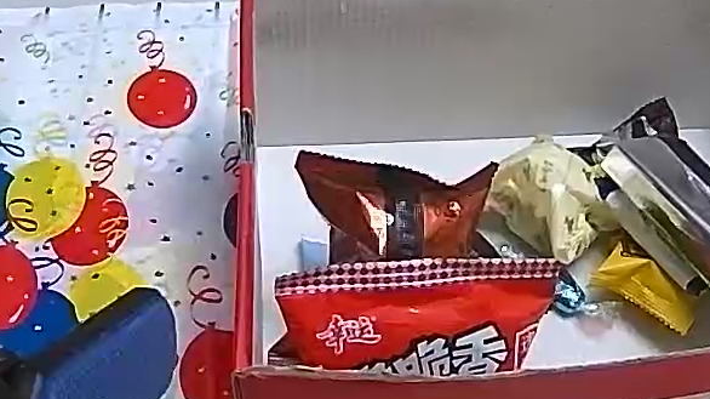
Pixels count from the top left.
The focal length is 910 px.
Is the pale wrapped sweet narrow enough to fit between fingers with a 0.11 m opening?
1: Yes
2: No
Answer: 1: Yes
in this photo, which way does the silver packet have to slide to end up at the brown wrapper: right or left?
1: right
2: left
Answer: 2: left
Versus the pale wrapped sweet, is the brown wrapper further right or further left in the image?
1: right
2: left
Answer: 2: left
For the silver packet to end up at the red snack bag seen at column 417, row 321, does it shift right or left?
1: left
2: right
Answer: 1: left
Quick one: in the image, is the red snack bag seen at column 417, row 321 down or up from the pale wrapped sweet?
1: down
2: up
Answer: 1: down
